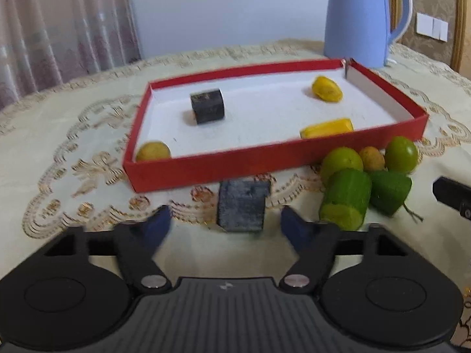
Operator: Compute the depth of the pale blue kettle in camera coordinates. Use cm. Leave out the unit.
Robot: 38.7
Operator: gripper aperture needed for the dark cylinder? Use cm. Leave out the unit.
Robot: 3.4
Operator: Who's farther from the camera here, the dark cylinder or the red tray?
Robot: dark cylinder
